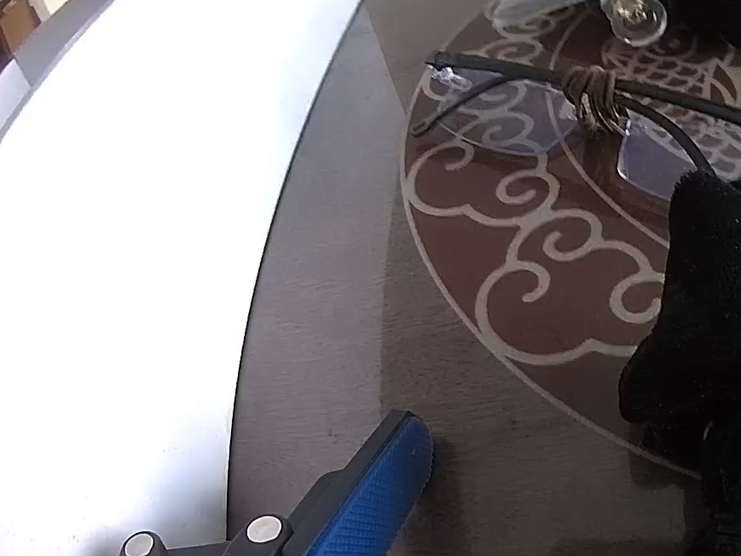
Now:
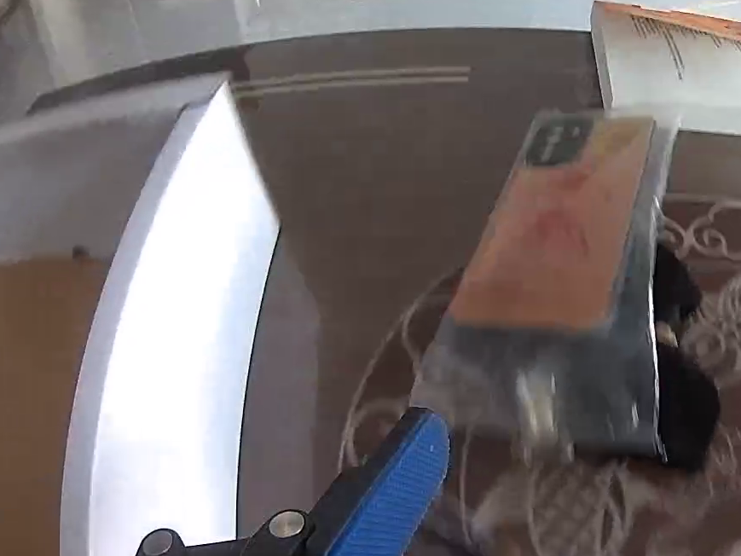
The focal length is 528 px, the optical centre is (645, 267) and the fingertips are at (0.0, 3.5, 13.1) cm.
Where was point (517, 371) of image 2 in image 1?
out of view
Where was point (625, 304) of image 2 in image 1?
out of view
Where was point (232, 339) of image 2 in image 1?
[314, 50]
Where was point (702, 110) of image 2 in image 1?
out of view
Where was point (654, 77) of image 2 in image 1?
out of view
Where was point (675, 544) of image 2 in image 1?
out of view
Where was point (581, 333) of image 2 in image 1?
out of view
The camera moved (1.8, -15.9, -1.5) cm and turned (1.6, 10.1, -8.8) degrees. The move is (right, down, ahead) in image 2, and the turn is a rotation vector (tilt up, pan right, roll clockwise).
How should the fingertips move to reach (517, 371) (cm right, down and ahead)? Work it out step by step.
Match in image 1: out of view, so can't triangulate
Depth by eye ≈ 19.2 cm
Right of the camera ≈ -4.8 cm
Down from the camera ≈ 3.9 cm
From the fingertips = (right, down, depth) - fingertips = (-4.8, 3.9, 19.2) - (0.0, 3.5, 13.1) = (-4.8, 0.4, 6.1) cm
Between the fingers? no
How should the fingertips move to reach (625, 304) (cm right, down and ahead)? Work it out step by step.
Match in image 1: out of view, so can't triangulate
Depth by eye ≈ 20.3 cm
Right of the camera = (x - centre x) * depth / focal length = (625 - 645) * 20.3 / 528 = -0.8 cm
Down from the camera = (y - centre y) * depth / focal length = (304 - 267) * 20.3 / 528 = 1.4 cm
From the fingertips = (right, down, depth) - fingertips = (-0.8, 1.4, 20.3) - (0.0, 3.5, 13.1) = (-0.8, -2.1, 7.2) cm
Between the fingers? no
